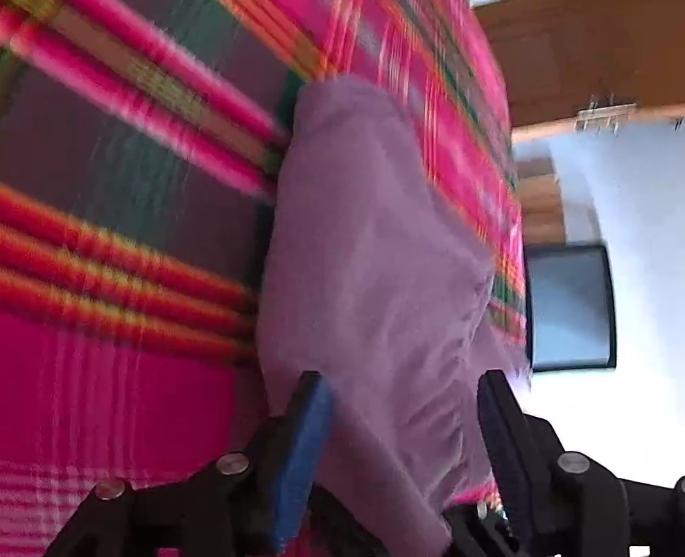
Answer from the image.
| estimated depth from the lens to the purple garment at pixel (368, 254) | 18.6 cm. |
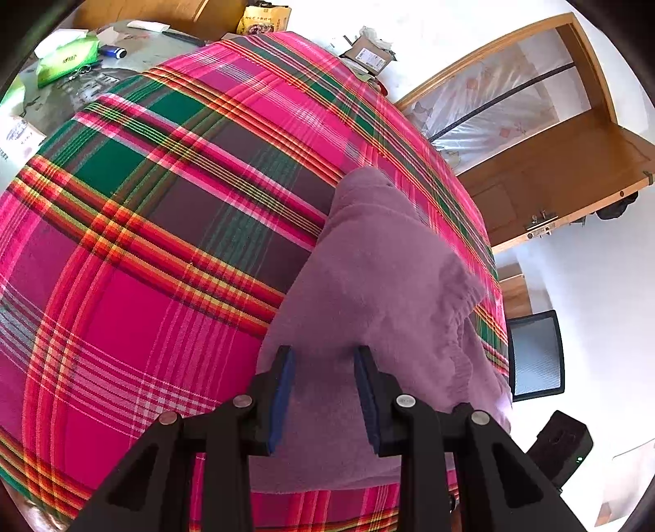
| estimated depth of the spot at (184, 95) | 13.6 cm. |
